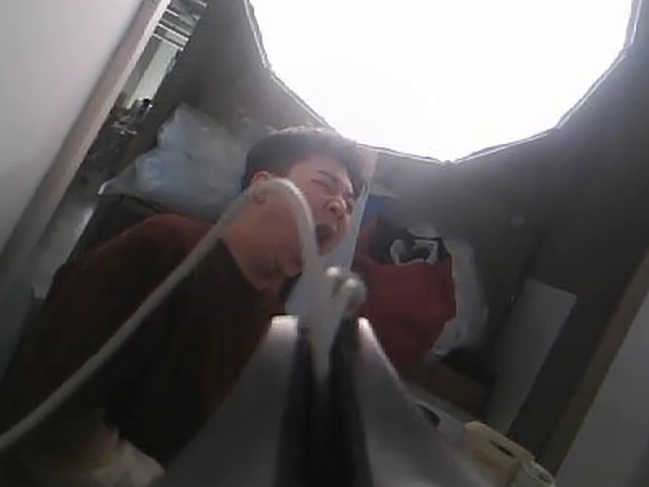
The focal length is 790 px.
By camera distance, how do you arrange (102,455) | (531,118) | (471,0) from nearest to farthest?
(102,455)
(471,0)
(531,118)

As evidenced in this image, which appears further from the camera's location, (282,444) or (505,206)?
(505,206)

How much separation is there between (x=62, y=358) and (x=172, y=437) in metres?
0.183

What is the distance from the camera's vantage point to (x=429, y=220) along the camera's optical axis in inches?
146.43

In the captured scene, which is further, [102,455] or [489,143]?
[489,143]

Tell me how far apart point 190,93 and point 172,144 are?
0.830 ft

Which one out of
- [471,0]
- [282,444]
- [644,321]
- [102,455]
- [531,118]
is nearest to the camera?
[282,444]

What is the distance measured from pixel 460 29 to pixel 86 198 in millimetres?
2346

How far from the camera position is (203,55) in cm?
358.8

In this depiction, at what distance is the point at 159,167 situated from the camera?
3.590 meters

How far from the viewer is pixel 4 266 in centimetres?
128.2

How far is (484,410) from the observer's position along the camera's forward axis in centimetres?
385.8

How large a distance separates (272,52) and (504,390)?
2.402 meters

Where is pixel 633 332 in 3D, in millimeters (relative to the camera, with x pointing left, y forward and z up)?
(-1540, 4074, -436)

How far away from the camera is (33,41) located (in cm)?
99.8

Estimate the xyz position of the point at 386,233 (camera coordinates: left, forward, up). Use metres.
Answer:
(-0.283, 3.672, 0.046)

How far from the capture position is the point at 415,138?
2.072 metres

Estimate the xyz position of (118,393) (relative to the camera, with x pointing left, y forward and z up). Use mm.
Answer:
(277, 1099, -200)

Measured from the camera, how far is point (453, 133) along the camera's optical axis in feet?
6.618

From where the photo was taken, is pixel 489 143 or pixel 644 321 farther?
pixel 644 321

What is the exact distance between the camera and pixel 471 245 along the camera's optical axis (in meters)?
3.782

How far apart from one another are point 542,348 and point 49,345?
10.125 feet

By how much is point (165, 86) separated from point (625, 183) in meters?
2.236
